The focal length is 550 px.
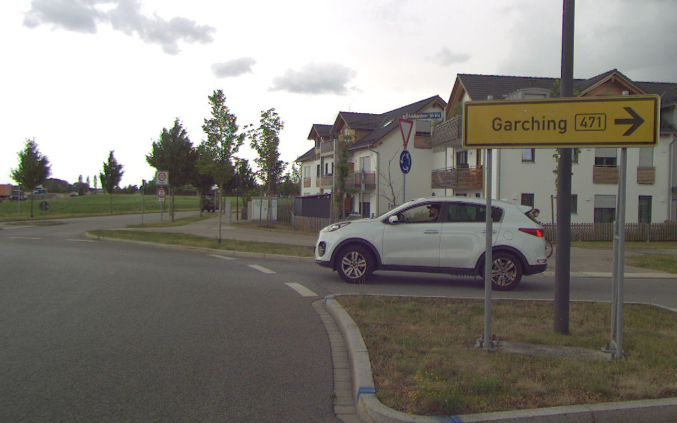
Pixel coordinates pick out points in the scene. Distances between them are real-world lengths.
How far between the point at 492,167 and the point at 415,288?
24.2m

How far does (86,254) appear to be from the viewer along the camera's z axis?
44.8ft

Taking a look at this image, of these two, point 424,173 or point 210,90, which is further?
point 424,173

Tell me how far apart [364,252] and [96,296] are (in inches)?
180

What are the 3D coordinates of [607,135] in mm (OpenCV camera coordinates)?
(2481, -670, 5014)

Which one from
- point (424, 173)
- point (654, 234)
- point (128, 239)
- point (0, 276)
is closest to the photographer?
point (0, 276)

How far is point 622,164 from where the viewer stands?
3268 centimetres

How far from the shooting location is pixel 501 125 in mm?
5322

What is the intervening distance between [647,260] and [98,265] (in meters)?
14.0

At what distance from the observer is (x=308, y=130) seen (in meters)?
58.7

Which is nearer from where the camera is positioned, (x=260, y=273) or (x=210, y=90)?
(x=260, y=273)

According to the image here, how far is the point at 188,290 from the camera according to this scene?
27.6 ft

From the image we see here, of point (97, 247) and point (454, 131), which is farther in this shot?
point (97, 247)

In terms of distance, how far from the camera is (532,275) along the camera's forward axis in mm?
11365

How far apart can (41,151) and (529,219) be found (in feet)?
142

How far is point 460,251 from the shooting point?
994 cm

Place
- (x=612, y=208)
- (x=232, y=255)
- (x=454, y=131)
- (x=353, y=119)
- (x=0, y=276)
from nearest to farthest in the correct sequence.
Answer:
1. (x=454, y=131)
2. (x=0, y=276)
3. (x=232, y=255)
4. (x=612, y=208)
5. (x=353, y=119)

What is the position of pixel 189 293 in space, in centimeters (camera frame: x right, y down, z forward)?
(-220, 117, 820)

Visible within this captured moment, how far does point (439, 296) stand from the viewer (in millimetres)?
8040

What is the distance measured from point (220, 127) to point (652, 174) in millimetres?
26711

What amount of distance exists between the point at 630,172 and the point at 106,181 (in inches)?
1828

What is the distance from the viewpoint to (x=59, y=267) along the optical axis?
10633mm

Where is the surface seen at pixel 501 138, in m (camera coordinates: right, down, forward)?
(1.59, -0.69, 5.31)
